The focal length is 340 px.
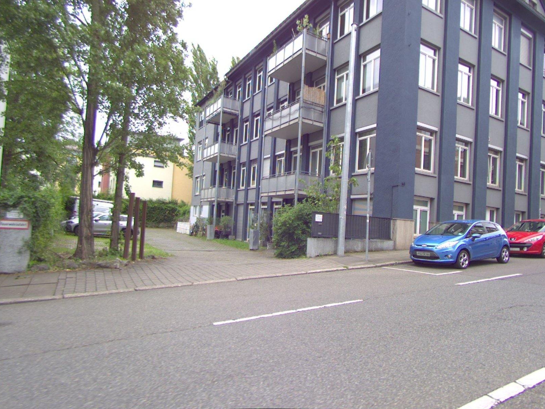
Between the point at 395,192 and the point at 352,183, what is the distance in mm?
1885

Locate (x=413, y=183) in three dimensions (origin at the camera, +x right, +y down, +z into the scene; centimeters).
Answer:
(642, -91, 1537)

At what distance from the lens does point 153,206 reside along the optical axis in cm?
4379

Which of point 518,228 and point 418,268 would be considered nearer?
point 418,268

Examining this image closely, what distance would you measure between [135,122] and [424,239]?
9542mm

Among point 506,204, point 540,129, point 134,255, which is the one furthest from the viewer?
point 540,129

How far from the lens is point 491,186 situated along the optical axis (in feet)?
61.7

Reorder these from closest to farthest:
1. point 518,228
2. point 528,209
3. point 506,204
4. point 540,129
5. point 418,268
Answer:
point 418,268 < point 518,228 < point 506,204 < point 528,209 < point 540,129

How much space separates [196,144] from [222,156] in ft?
34.7

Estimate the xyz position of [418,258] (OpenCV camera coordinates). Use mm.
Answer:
(4723, 1687, 10870)

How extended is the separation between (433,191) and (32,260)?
52.0 feet

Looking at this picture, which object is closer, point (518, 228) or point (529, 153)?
point (518, 228)

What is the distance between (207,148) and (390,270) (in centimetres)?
2401

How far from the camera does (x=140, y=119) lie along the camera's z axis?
1028cm

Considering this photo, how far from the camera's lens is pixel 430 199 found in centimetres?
1619

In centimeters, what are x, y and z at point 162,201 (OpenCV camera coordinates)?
(-1472, -33, 4482)

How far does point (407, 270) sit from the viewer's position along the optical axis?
9.28 meters

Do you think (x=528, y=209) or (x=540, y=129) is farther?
(x=540, y=129)

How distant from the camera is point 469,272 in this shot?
9.02 meters

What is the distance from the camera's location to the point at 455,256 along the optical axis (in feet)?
33.4

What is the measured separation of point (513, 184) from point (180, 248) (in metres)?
20.0

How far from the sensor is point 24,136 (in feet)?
36.3

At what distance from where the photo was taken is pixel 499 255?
11.5 meters
